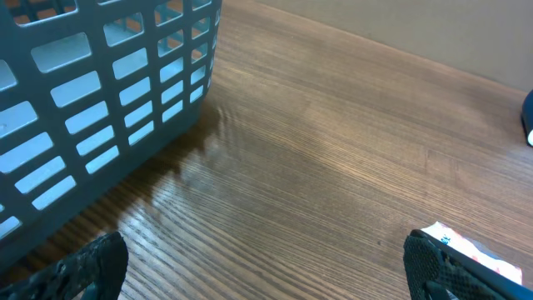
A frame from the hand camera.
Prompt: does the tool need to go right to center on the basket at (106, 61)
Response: Nope

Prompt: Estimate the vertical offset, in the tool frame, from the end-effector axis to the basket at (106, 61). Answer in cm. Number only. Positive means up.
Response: 5.1

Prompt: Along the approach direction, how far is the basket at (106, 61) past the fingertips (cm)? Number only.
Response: 8.8

